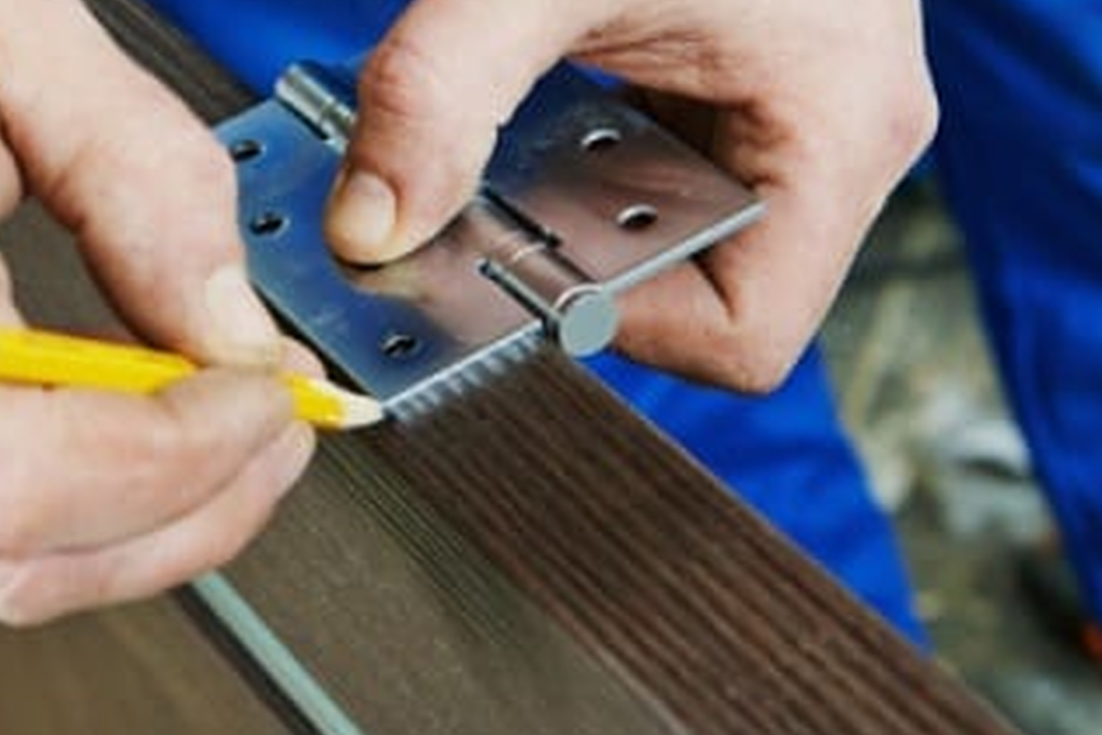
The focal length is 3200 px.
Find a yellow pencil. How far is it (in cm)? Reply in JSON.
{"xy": [96, 365], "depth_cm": 48.4}
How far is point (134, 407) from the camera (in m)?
0.483
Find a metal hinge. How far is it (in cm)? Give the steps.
Position in the image: (498, 253)
Edge pixels: (246, 246), (757, 211)
Apparent size = sqrt((757 - 246)^2 + (246 - 211)^2) = 512 px
Actual size ≈ 9.2 cm
Distance from the camera = focal length * actual size / apparent size = 3200 * 9.2 / 512 = 57.5 cm
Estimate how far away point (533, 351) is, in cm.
54.9
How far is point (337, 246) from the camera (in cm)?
57.2
